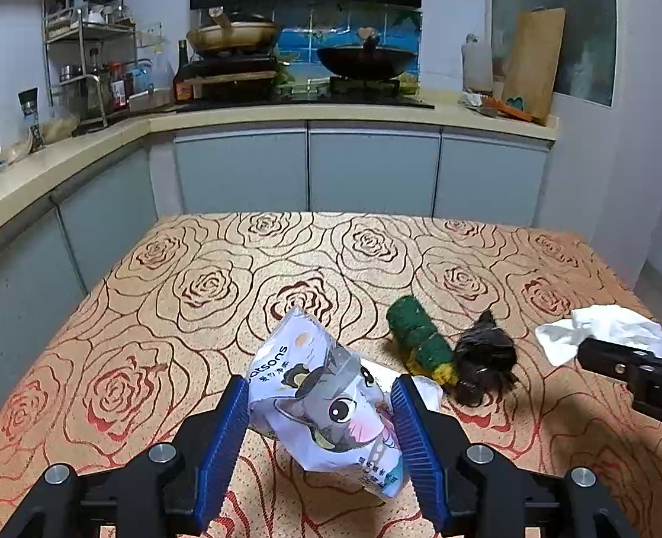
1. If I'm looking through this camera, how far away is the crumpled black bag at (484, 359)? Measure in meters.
0.223
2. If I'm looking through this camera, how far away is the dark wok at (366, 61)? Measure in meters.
0.942
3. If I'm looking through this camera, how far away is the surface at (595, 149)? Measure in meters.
0.751
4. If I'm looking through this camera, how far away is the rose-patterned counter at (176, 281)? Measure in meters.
0.359
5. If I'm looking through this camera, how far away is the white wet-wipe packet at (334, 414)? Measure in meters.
0.110
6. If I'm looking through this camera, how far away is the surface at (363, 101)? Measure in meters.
0.947
